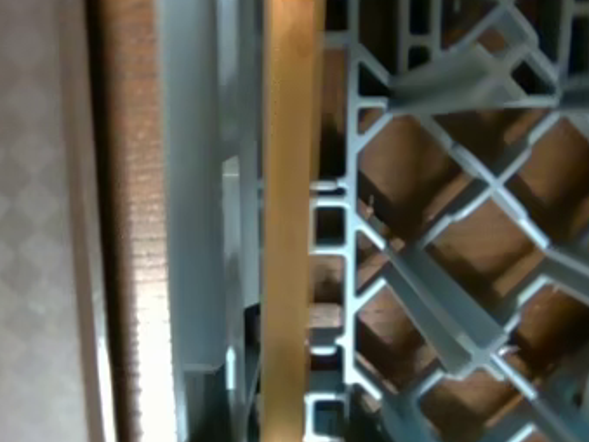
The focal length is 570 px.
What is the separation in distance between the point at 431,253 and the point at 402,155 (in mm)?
36

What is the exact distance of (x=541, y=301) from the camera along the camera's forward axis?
0.204 meters

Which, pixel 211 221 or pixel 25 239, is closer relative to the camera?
pixel 211 221

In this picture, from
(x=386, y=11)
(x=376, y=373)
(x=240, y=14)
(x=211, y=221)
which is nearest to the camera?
(x=211, y=221)

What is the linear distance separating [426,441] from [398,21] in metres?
0.142

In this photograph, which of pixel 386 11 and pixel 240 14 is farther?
pixel 386 11

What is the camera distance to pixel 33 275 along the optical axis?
0.198 m

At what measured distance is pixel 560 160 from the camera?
195mm

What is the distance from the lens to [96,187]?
193mm

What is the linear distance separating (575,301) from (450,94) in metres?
0.100

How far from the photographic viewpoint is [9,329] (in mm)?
201

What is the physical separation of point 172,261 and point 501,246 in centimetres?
13.8

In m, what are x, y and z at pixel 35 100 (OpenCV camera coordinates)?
(-0.088, -0.041, 0.188)

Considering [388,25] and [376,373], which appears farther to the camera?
[376,373]

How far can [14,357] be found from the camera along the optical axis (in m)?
0.203

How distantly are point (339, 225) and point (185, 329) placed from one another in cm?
9.4

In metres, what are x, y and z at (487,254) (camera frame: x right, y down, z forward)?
(0.068, 0.012, 0.200)

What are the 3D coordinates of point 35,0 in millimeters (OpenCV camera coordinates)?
(-85, -72, 183)

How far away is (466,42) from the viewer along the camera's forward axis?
171 millimetres

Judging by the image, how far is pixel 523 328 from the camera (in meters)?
0.206

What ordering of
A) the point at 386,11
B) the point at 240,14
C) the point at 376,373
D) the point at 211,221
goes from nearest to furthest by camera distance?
the point at 211,221 → the point at 240,14 → the point at 386,11 → the point at 376,373

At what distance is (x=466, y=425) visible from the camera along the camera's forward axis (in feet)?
0.699

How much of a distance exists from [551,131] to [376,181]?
61 mm
